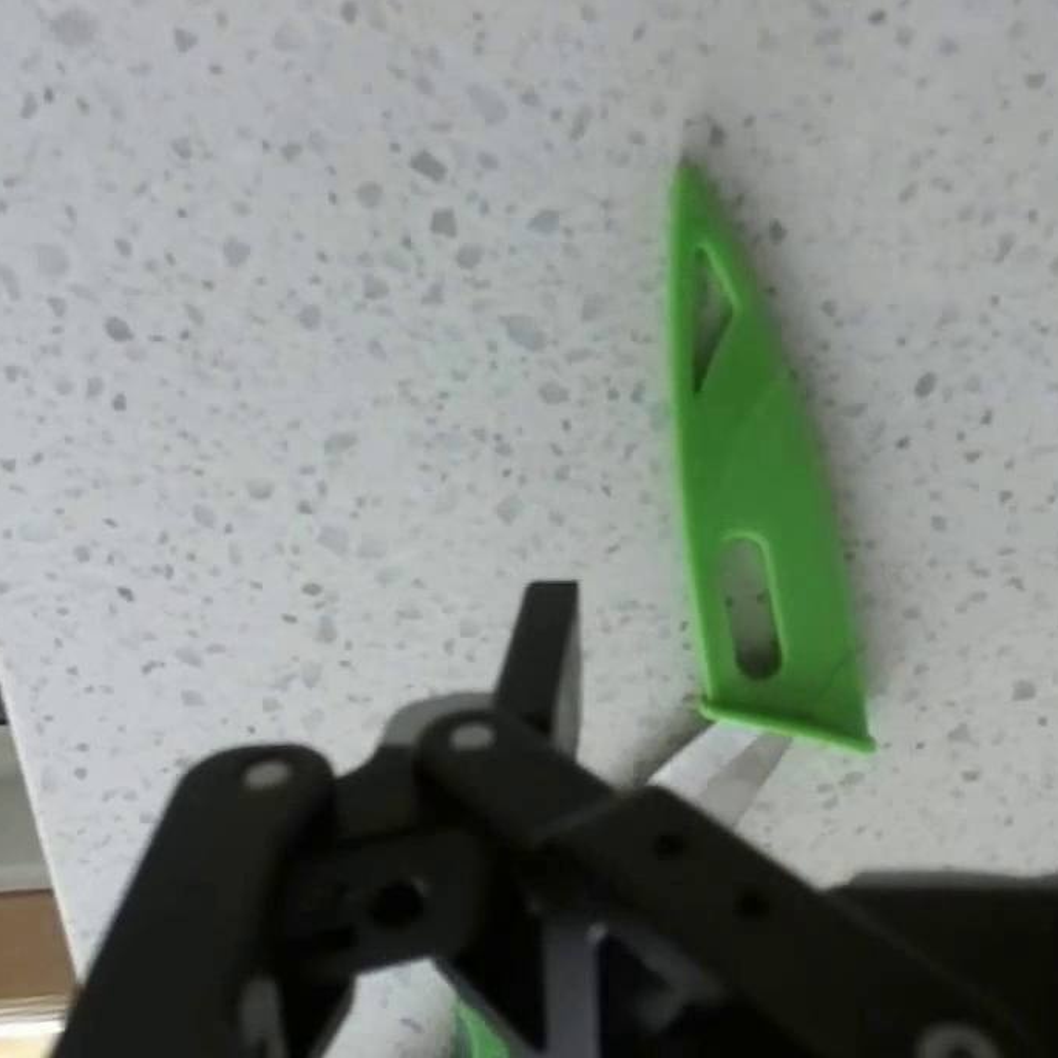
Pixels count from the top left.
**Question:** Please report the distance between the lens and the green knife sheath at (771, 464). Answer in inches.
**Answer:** 7.1 inches

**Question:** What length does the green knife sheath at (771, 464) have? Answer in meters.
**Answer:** 0.089 meters

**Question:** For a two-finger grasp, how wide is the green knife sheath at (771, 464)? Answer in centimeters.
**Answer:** 2.4 centimeters

